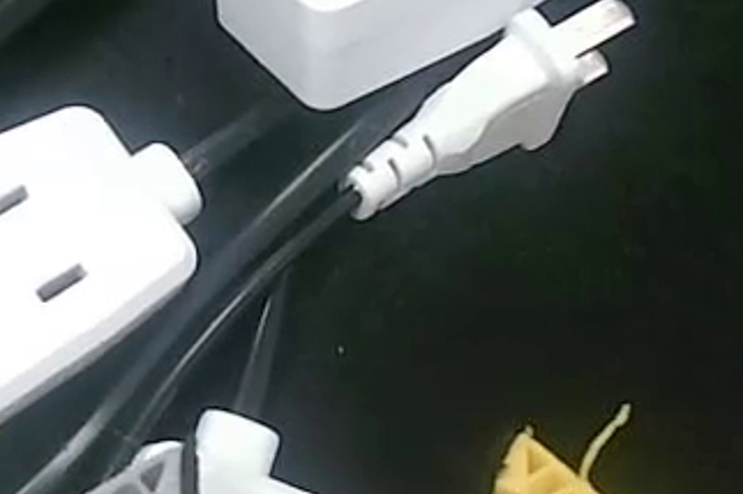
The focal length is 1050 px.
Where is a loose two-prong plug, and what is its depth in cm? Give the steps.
Position in the image: (501, 111)
Edge pixels: (407, 194), (614, 1)
Span in the image = sqrt((614 - 407)^2 + (194 - 1)^2) = 283 px
Physical span: about 4.3 cm
Distance from the camera = focal length * physical span / span in the image = 1050 * 4.3 / 283 = 16.0 cm
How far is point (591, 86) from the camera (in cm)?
18.7
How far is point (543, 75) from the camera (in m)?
0.157
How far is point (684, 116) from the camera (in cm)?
19.2
